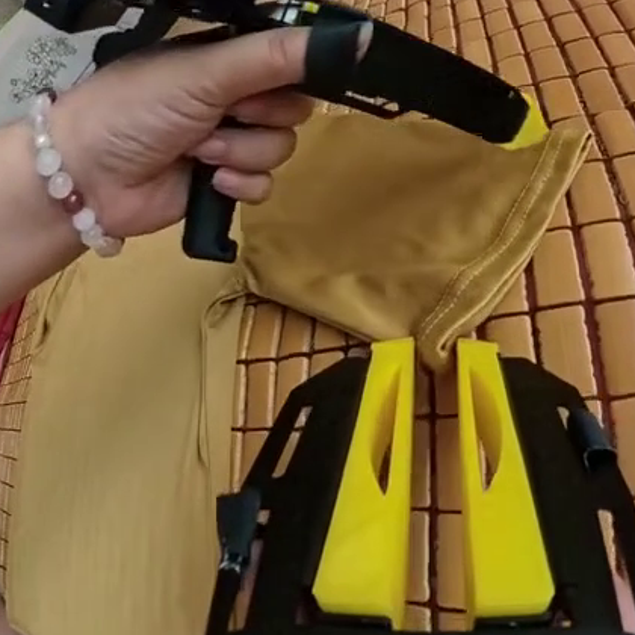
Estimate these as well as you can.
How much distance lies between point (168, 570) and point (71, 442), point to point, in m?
0.200 meters
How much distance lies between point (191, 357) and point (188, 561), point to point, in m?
0.128 meters
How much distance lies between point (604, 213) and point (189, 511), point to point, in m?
0.266 meters
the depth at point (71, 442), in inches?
14.5 inches
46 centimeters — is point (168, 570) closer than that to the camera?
yes
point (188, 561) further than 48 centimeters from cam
no
